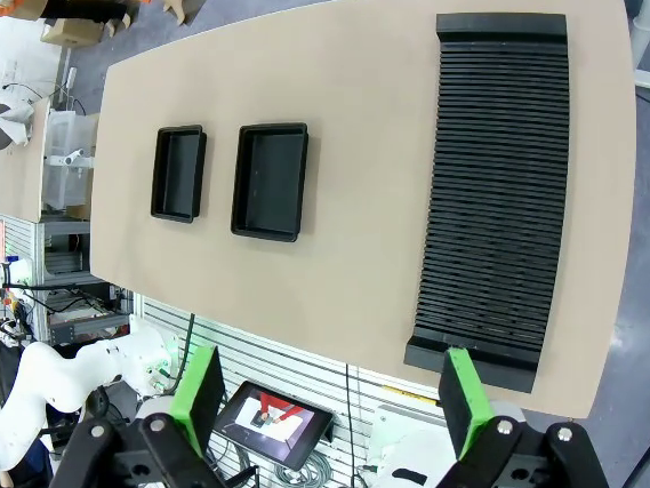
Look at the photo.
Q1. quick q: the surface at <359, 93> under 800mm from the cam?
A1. yes

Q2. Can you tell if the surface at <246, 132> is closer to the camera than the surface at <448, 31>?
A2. no

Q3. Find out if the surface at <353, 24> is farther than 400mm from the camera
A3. yes

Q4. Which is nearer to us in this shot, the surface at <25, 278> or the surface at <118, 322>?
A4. the surface at <25, 278>

